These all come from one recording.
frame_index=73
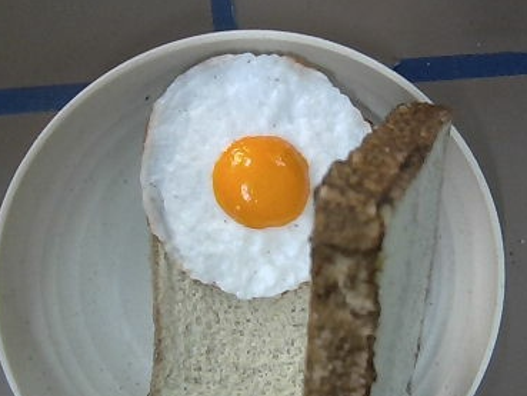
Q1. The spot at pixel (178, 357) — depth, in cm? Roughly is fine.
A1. 27

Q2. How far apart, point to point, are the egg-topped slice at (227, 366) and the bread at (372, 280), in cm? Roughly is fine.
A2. 13

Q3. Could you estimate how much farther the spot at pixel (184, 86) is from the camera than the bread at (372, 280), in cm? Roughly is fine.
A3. 9

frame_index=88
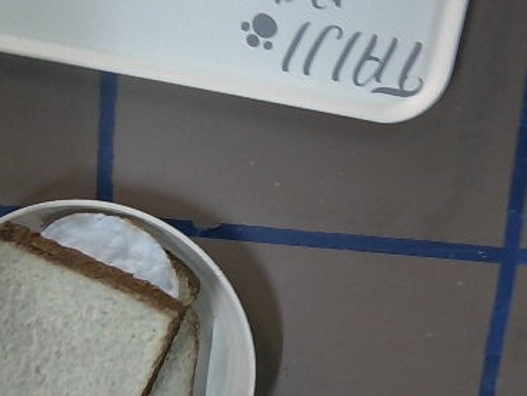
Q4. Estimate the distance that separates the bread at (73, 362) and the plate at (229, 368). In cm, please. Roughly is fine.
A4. 9

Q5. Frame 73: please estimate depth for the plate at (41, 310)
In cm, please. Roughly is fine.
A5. 26

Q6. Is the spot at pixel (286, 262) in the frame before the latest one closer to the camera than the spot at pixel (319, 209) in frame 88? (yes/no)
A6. yes

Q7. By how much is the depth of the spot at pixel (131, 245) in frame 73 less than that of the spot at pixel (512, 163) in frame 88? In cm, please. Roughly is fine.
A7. 10

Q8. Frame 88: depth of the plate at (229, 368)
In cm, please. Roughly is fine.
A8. 41

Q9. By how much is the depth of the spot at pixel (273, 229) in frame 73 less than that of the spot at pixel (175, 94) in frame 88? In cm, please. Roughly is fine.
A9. 14

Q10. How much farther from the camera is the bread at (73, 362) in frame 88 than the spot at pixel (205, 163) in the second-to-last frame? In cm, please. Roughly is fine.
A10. 13

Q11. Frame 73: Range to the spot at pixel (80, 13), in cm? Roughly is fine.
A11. 27

